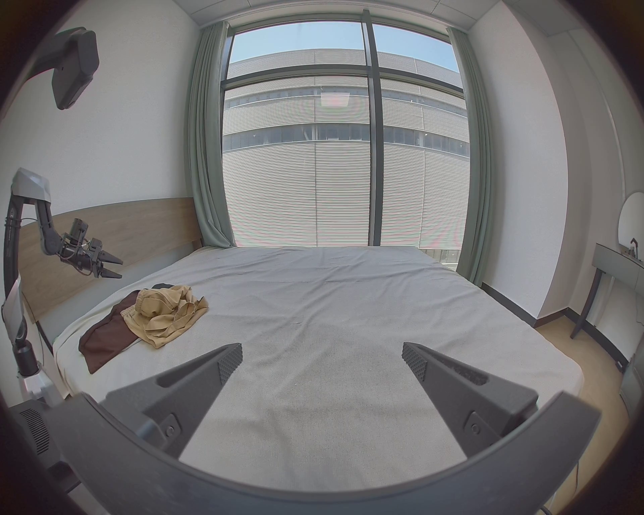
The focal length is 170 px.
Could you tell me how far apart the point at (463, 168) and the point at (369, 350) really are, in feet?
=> 6.0
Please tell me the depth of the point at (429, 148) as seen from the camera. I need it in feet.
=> 4.0
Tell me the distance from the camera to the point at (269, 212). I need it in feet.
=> 4.9
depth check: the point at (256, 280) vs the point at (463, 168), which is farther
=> point at (463, 168)
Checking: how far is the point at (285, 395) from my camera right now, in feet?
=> 1.0
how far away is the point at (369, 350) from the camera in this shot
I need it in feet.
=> 1.3
